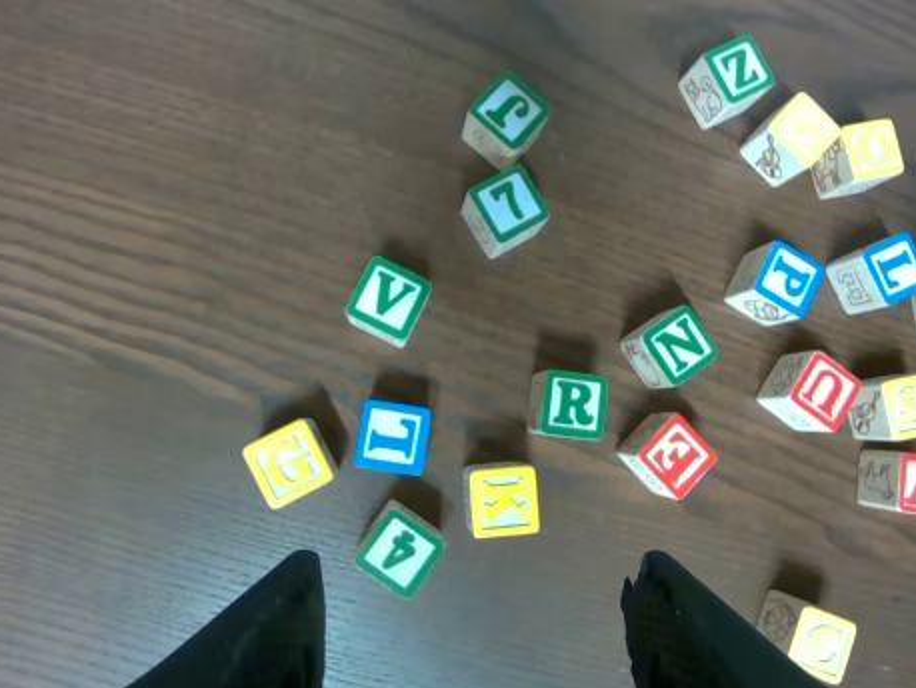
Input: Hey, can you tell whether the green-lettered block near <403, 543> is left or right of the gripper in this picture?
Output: left
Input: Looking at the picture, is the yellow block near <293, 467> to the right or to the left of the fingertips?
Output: left
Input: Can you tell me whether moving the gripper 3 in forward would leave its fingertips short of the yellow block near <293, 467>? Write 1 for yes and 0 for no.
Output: 1
